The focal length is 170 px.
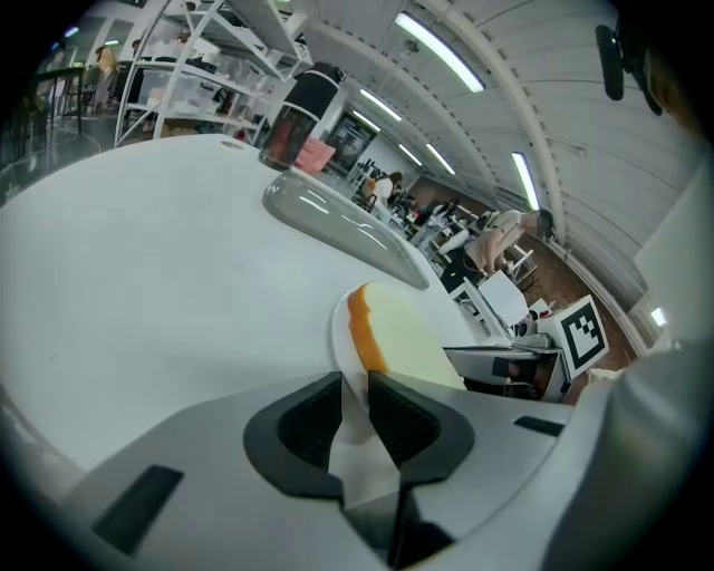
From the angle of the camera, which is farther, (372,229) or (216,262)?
(372,229)

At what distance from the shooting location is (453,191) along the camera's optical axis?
432.9 centimetres

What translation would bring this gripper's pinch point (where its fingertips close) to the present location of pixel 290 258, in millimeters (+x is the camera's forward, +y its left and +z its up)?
(54, 73, 81)

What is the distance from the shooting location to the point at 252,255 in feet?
0.447

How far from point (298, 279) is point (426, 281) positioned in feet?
1.041

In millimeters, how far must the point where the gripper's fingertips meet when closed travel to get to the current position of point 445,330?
243

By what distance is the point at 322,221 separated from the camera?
26.4cm

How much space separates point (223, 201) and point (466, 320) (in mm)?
1634

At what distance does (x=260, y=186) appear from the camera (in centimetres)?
22.7

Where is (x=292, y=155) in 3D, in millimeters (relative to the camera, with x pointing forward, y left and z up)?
(313, 140, 293)

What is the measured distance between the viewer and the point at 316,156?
6.118ft

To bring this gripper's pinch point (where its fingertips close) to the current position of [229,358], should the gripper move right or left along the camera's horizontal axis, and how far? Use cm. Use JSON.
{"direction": "left", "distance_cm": 7.9}

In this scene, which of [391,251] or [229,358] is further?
[391,251]

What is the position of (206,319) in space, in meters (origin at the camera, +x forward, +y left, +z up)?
(0.082, 0.089, -0.021)

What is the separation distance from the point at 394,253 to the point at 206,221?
1.161 ft

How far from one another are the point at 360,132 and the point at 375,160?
3.967ft

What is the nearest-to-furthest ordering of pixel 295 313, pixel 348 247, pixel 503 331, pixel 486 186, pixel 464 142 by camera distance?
pixel 295 313 → pixel 348 247 → pixel 503 331 → pixel 464 142 → pixel 486 186

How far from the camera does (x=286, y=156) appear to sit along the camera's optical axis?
0.304 metres

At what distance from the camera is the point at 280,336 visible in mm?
107

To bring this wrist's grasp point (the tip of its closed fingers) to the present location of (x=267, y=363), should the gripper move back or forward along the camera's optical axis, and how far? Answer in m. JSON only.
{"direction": "back", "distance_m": 0.020}

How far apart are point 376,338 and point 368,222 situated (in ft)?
1.268

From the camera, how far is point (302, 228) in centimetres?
20.6

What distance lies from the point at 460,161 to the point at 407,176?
74.81 inches

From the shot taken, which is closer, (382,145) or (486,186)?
(486,186)

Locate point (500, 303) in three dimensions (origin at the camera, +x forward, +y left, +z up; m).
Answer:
(1.056, -1.108, -0.142)

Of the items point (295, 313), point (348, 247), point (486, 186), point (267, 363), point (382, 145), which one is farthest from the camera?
point (382, 145)

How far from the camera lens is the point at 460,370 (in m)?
0.152
